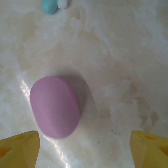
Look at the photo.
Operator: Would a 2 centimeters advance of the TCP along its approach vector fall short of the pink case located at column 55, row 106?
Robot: Yes.
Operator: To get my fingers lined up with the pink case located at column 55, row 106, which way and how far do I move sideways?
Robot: 2.6 centimeters to the left, more or less.
